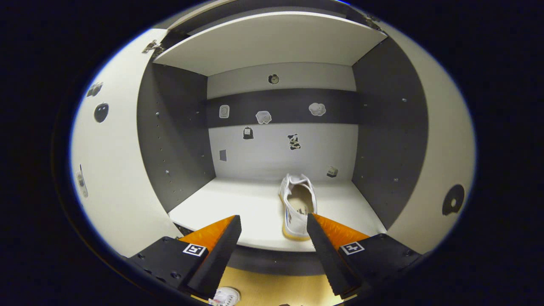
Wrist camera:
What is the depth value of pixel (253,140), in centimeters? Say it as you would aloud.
Forty-three centimetres.

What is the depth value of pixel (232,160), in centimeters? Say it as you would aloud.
Forty-seven centimetres.

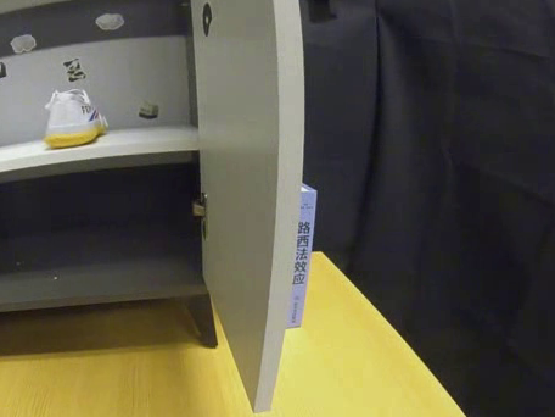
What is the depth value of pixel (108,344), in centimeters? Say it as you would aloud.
Fifty-three centimetres.

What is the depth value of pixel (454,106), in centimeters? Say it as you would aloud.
Eighty-seven centimetres.

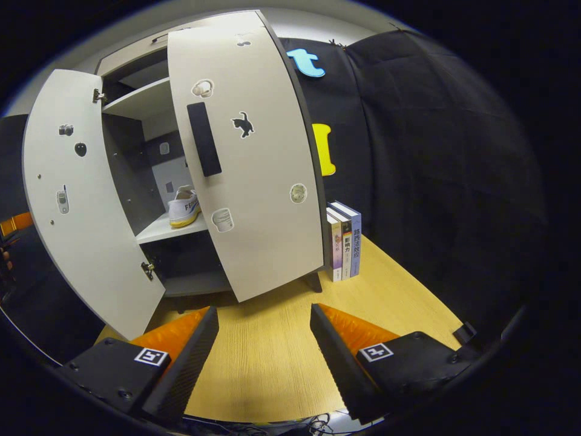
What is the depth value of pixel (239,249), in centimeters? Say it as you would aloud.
Forty centimetres.

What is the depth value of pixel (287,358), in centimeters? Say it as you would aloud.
Thirty-six centimetres.

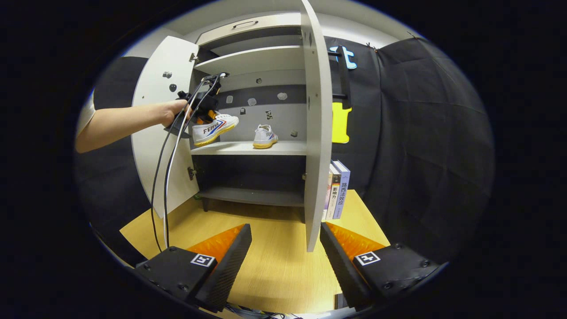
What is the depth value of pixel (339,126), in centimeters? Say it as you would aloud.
Eighty-three centimetres.

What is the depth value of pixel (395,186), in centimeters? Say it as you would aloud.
Seventy-one centimetres.

